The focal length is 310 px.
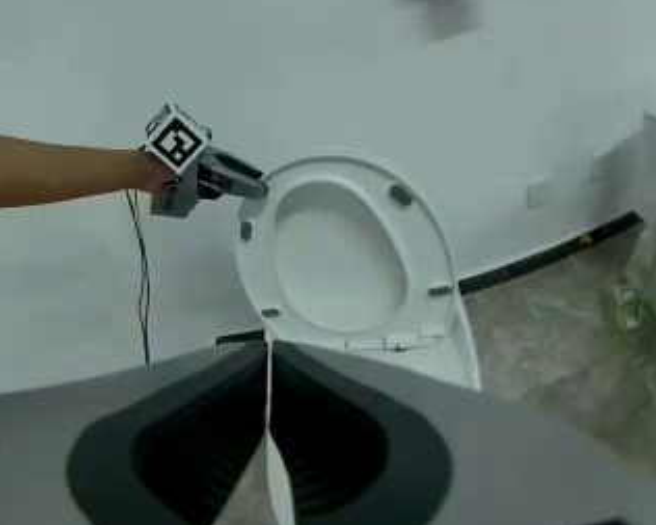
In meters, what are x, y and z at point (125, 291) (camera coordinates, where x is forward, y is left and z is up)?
(0.862, 0.618, -0.115)

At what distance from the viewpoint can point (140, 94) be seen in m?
0.595

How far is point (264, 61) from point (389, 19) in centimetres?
28.9

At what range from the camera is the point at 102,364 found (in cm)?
90.2

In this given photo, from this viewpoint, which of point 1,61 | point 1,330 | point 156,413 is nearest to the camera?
point 156,413

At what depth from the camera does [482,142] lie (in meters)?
0.758

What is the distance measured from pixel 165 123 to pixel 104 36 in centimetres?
47.6

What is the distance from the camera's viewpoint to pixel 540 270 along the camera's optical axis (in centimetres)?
110.3

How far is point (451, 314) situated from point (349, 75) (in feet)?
1.762

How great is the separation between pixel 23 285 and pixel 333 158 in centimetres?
98.4

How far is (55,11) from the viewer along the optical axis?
0.411 m

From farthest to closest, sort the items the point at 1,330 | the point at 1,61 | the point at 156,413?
the point at 1,330
the point at 1,61
the point at 156,413

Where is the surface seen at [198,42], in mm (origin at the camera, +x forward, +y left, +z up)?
(534, 273, 477)

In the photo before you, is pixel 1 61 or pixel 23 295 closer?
pixel 1 61

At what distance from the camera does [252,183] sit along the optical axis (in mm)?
447

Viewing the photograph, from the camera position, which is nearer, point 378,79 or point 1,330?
point 378,79

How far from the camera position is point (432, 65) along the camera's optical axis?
620mm

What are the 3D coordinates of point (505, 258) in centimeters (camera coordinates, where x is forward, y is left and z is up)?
(105.1, -60.7, -0.4)

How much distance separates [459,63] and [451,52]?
0.107 feet

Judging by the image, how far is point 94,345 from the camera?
0.858 meters

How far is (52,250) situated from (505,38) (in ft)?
4.241

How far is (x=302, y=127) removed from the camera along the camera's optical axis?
69.9 centimetres
